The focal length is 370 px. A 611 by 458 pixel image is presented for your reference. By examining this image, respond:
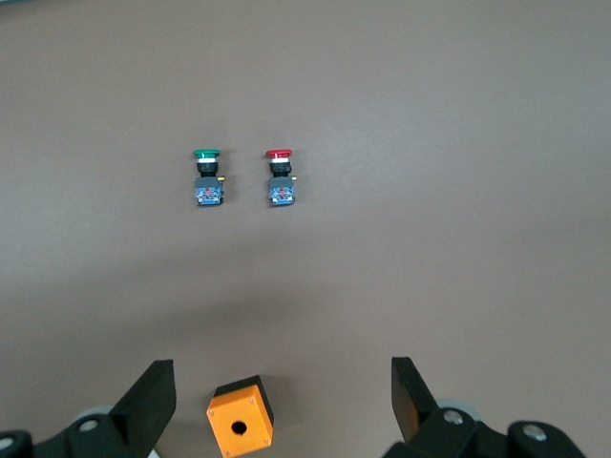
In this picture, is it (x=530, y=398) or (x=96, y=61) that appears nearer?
(x=96, y=61)

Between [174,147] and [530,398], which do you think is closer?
[174,147]

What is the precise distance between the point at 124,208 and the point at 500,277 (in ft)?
1.890

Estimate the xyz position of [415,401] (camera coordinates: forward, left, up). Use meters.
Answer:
(0.115, -0.034, -0.053)

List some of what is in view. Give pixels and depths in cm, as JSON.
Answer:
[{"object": "cabinet", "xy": [242, 422], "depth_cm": 52.3}, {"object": "table", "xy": [281, 396], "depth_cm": 57.8}]

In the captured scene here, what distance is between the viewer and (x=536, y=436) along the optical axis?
93 millimetres

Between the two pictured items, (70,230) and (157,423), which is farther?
(70,230)

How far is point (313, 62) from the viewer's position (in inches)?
20.69

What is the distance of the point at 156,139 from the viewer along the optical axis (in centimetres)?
53.4

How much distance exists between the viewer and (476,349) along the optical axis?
57.5cm

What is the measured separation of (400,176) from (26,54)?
561 mm

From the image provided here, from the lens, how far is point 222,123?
0.533 m

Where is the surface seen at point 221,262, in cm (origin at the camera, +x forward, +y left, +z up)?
(55.5, 13.0, -4.9)

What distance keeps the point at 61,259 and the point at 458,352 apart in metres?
0.623

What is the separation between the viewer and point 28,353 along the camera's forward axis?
0.562 meters

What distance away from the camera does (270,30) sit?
1.705 feet

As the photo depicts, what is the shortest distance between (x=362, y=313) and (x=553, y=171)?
356 millimetres

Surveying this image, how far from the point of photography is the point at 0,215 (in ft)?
1.769
